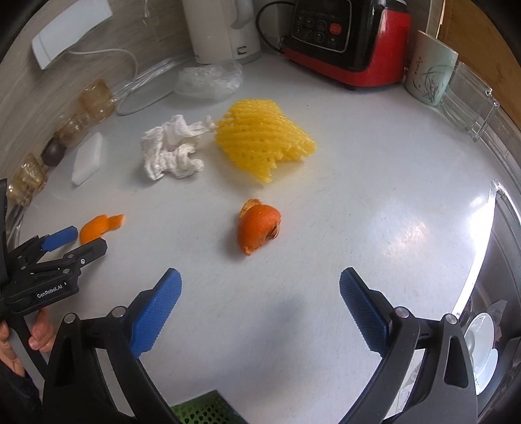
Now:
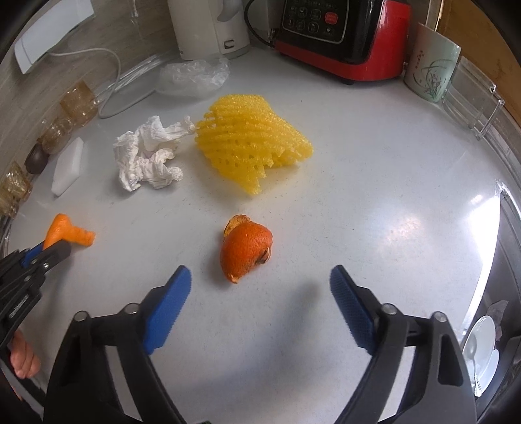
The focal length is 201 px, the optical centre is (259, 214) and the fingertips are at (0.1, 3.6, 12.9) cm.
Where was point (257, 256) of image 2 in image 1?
[268, 231]
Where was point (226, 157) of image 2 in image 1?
[243, 151]
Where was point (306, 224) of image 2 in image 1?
[310, 208]
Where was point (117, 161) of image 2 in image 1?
[143, 153]
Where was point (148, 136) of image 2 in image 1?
[173, 132]
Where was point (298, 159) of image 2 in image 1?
[303, 155]
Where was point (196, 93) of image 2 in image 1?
[213, 96]
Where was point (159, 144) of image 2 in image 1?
[182, 139]
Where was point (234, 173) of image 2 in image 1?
[249, 165]
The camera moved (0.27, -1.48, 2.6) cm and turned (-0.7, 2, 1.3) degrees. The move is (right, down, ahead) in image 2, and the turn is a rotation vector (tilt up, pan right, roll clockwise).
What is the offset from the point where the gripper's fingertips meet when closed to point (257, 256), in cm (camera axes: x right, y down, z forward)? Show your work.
Same point in image 1: (268, 231)
Lens distortion: small
Corrected for the turn = (268, 231) rotated by (0.7, -2, -1.3) degrees = (261, 228)
Shift in y = 228 - 256 = -28 px
Pixels from centre = 228 - 214 = 14 px
Depth = (focal length * move down - pixels from centre * move ahead) / shift = (201 * (-1.48) - 14 * 2.6) / (-28) = (-297.48 - 36.4) / (-28) = -333.88 / (-28) = 11.9 cm
Right of the camera = (x - centre x) * depth / focal length = (257 - 259) * 11.9 / 201 = -0.1 cm
Down from the camera = (y - centre y) * depth / focal length = (256 - 214) * 11.9 / 201 = 2.5 cm
From the fingertips = (right, down, depth) - fingertips = (-0.1, 2.5, 11.9) - (0.1, 3.6, 12.9) = (-0.2, -1.1, -1.0) cm
Between the fingers? maybe
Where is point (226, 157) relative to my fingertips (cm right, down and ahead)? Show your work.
Same point in image 1: (243, 151)
Lens distortion: small
Corrected for the turn = (243, 151) rotated by (0.7, -2, -1.3) degrees = (234, 149)
Shift in x = 234 - 226 = 8 px, too small to triangulate
Depth by eye ≈ 14.2 cm
Right of the camera ≈ -2.4 cm
Down from the camera ≈ -4.2 cm
From the fingertips = (right, down, depth) - fingertips = (-2.4, -4.2, 14.2) - (0.1, 3.6, 12.9) = (-2.5, -7.8, 1.3) cm
Between the fingers? no
